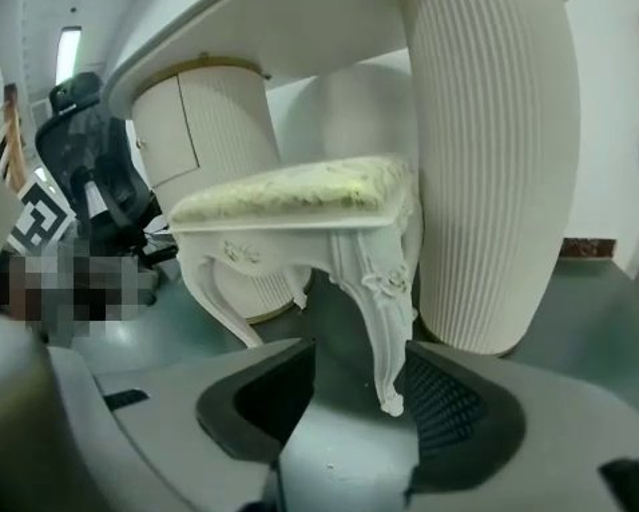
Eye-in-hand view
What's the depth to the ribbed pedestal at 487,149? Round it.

18 cm

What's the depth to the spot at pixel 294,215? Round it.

17 cm

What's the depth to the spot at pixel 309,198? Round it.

16 cm

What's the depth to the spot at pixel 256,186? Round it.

19 cm

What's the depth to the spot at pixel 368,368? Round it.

43 cm

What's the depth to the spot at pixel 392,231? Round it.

16 cm

